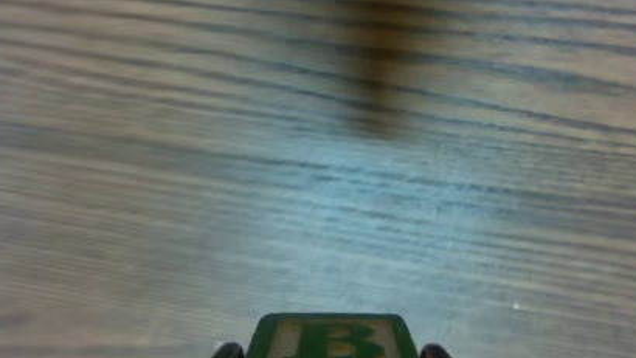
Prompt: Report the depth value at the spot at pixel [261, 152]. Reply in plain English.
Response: The spot at pixel [261, 152] sits 0.144 m from the camera.

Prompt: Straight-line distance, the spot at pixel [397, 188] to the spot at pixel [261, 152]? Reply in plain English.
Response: In the real scene, the spot at pixel [397, 188] and the spot at pixel [261, 152] are separated by 0.040 m, point to point.

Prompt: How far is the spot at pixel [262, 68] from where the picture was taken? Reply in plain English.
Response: In this image, the depth of the spot at pixel [262, 68] is roughly 0.130 m.

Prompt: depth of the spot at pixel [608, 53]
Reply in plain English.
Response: Looking through the camera, the spot at pixel [608, 53] is about 0.114 m away.

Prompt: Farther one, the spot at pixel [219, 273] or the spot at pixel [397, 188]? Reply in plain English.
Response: Comparing how far the spot at pixel [219, 273] and the spot at pixel [397, 188] are from the camera, the farther is the spot at pixel [219, 273].

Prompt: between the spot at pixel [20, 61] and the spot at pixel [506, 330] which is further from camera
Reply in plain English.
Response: Between the spot at pixel [20, 61] and the spot at pixel [506, 330], the greater distance from the camera belongs to the spot at pixel [506, 330].

